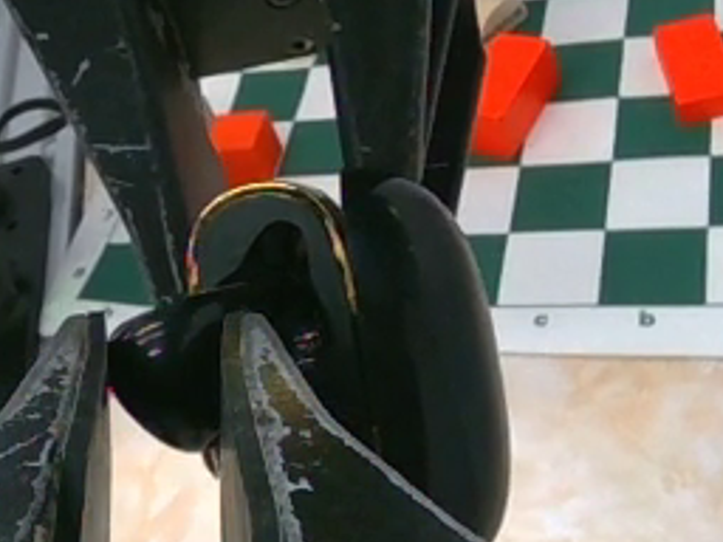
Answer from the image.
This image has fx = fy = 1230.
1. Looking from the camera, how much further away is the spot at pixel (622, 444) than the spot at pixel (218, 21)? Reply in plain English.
Around 22.1 cm, I think.
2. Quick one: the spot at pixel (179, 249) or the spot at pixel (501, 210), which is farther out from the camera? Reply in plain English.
The spot at pixel (501, 210) is further away.
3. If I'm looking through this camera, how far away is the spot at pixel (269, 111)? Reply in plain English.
58.7 cm, roughly.
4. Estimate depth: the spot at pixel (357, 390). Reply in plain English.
The camera is 16.1 cm from the spot at pixel (357, 390).
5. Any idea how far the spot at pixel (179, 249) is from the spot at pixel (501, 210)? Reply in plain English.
About 33.7 cm apart.
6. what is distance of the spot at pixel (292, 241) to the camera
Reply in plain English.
Around 16.4 cm.
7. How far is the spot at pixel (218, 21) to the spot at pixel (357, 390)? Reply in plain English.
roughly 7.6 cm
